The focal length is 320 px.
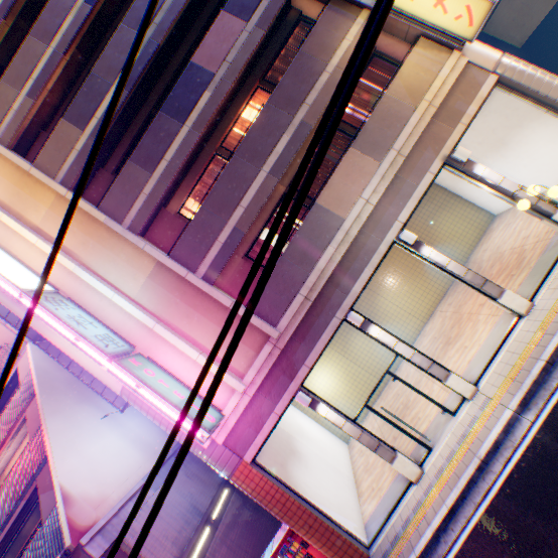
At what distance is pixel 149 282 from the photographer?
1074 cm

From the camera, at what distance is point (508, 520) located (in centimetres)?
640

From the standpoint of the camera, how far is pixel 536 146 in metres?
11.4

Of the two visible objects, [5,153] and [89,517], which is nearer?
[89,517]

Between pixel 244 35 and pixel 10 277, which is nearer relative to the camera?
pixel 10 277

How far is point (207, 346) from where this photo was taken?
1035 centimetres

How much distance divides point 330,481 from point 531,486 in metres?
7.26

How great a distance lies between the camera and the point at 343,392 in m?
17.0

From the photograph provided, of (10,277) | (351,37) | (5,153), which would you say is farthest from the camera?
(5,153)

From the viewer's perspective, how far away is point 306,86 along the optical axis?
10397 mm

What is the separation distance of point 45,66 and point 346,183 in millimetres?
11824

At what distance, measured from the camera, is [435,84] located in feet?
32.5

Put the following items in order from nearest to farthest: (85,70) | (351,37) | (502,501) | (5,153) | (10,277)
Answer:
(502,501), (10,277), (351,37), (5,153), (85,70)

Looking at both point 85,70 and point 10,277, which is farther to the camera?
point 85,70

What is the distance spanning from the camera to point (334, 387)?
1704cm

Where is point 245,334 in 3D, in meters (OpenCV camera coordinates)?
(-1.09, 1.78, 10.24)

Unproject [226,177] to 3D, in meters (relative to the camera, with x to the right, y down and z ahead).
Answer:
(-1.75, -3.31, 10.50)

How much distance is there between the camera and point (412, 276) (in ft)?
55.7

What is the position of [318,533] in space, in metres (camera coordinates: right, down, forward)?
(1.16, 7.51, 9.55)

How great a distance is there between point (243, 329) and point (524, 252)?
44.9ft

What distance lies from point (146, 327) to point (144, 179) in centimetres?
501

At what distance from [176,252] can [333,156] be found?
6.59 m

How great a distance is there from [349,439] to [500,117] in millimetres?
15403
